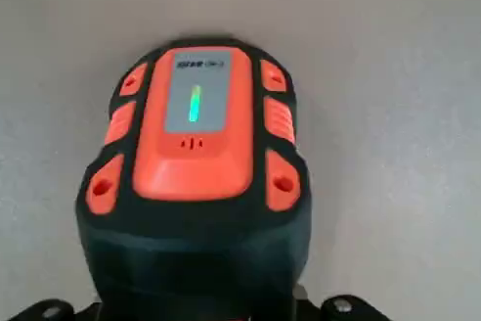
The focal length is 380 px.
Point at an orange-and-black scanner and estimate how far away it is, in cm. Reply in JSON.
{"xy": [194, 204], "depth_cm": 10.0}
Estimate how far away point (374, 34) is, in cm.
16.2
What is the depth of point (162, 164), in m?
0.106
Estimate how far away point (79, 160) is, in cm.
17.6
